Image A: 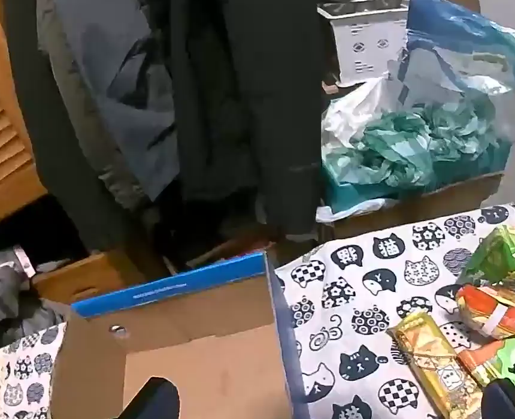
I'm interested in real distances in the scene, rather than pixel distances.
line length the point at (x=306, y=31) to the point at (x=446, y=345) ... 423 millimeters
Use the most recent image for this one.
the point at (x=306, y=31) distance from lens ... 462 millimeters
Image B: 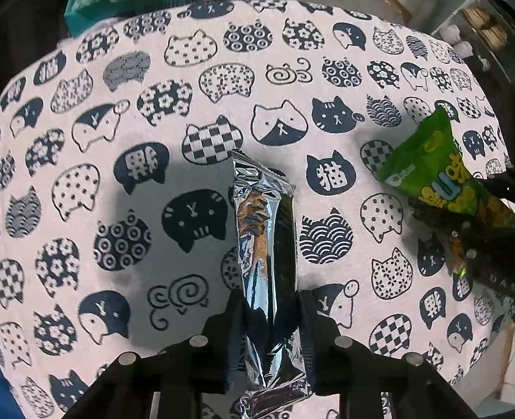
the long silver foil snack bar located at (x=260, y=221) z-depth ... 117 millimeters
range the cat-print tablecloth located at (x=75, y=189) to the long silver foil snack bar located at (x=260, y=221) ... 128 millimeters
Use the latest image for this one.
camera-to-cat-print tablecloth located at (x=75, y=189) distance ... 128 millimeters
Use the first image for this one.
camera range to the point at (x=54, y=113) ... 534 millimeters
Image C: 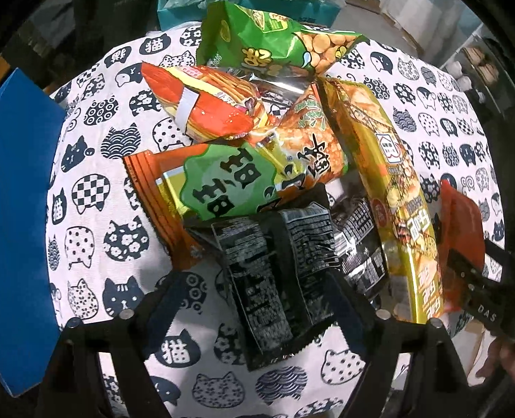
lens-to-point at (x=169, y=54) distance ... 165 millimeters
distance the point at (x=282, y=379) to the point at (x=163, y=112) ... 245 millimeters
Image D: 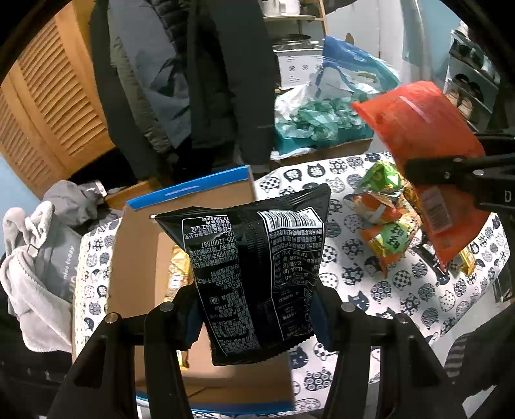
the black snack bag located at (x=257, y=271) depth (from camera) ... 84 millimeters
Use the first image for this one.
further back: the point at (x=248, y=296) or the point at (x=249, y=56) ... the point at (x=249, y=56)
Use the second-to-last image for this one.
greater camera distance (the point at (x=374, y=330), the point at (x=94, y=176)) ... the point at (x=94, y=176)
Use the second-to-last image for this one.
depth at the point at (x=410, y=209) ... 108 millimeters
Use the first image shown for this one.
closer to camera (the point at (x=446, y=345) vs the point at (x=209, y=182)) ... the point at (x=446, y=345)
